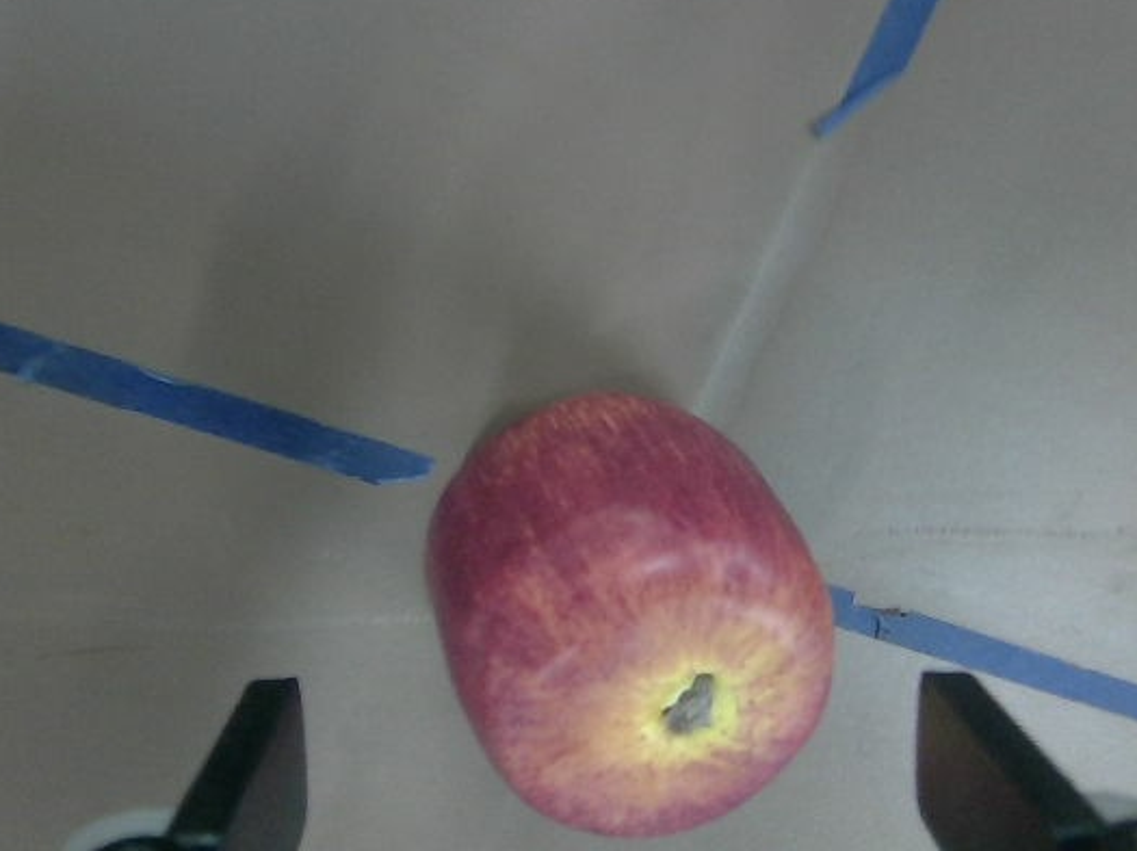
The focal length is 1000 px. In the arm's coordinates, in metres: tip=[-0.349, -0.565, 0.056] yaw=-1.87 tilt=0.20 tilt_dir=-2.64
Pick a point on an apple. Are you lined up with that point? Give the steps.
Apple: at (633, 603)
Going straight down, the gripper lands at: (591, 663)
Offset right in the image ≈ 0.007 m
Offset up in the image ≈ 0.010 m
Image right, in the arm's axes = (cos(yaw), sin(yaw)) = (cos(-1.87), sin(-1.87)) = (-0.295, -0.956)
Image up, in the arm's axes = (-sin(yaw), cos(yaw)) = (0.956, -0.295)
Move = offset right × image right + offset up × image up = 0.007 × (-0.295, -0.956) + 0.010 × (0.956, -0.295) = (0.007, -0.010) m
New position = tip + move = (-0.349, -0.565) + (0.007, -0.010) = (-0.342, -0.575) m
Length of the move = √(0.007² + (-0.010)²) = 0.012 m
Lined up (within 0.02 m)? 0.012 < 0.02, so yes
